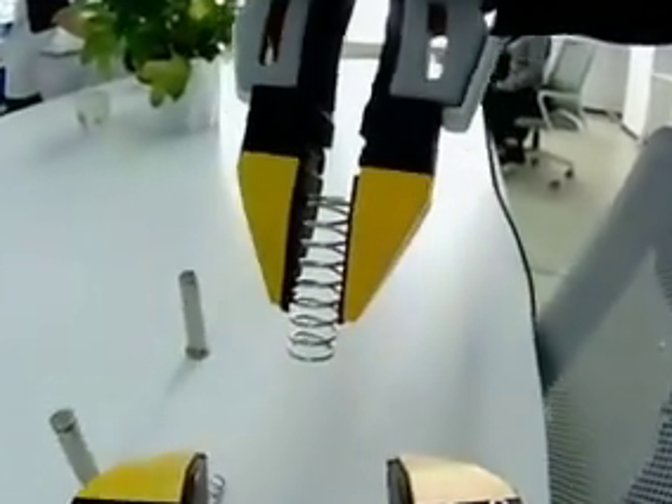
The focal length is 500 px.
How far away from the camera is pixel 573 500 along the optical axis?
0.21m

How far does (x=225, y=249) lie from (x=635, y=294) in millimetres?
326

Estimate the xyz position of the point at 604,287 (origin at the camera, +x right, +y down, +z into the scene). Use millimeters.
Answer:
(170, 23, 282)

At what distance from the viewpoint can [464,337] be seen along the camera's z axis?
1.090 feet

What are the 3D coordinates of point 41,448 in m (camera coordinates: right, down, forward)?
(-0.152, 0.106, 0.216)

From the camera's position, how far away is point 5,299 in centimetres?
33.5

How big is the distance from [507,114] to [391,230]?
10.195 feet

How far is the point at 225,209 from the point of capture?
51.0 centimetres

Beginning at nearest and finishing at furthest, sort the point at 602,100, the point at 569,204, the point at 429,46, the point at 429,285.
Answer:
the point at 429,46 → the point at 429,285 → the point at 569,204 → the point at 602,100

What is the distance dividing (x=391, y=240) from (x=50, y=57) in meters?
1.40

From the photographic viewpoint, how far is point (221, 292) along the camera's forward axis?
14.57 inches

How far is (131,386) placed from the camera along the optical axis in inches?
10.58

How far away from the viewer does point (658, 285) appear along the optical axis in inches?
9.17

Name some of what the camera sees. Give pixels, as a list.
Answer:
- spring (311,308)

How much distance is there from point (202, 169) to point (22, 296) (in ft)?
1.06

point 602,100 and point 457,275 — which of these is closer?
point 457,275

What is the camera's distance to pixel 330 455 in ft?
0.78

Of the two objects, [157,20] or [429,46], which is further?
[157,20]
